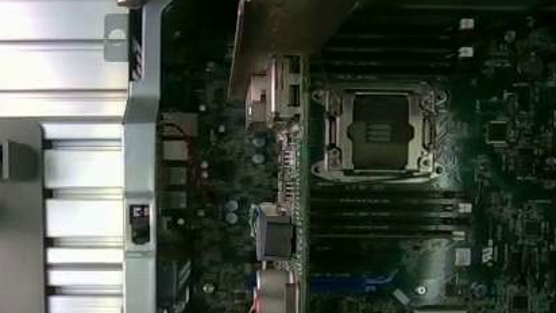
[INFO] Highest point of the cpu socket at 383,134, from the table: 2.0 cm
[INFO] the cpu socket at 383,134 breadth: 8.2 cm
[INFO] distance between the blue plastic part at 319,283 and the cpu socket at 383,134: 12.5 cm
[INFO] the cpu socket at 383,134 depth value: 40.4 cm
